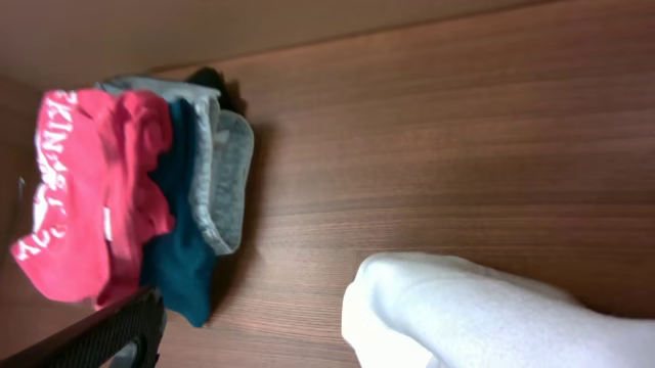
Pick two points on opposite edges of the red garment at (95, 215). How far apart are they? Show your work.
Physical span ≈ 22.0 cm
Opposite edges: (79, 300), (120, 96)
Span in the image = √((120 - 79)² + (300 - 96)²) = 208 px
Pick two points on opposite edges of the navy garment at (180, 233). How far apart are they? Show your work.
Physical span ≈ 23.7 cm
Opposite edges: (174, 310), (192, 108)
Span in the image = √((192 - 174)² + (310 - 108)²) = 203 px
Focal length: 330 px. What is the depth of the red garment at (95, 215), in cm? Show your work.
Depth = focal length × physical span / span in the image = 330 × 22.0 / 208 = 34.9 cm
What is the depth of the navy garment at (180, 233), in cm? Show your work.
Depth = focal length × physical span / span in the image = 330 × 23.7 / 203 = 38.5 cm
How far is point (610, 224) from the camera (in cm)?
30.4
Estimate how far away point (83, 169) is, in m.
0.350
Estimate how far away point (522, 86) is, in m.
0.358
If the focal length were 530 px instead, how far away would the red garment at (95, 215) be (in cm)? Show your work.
Depth = focal length × physical span / span in the image = 530 × 22.0 / 208 = 56.1 cm
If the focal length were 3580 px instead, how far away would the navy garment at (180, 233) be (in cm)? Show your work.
Depth = focal length × physical span / span in the image = 3580 × 23.7 / 203 = 418.0 cm
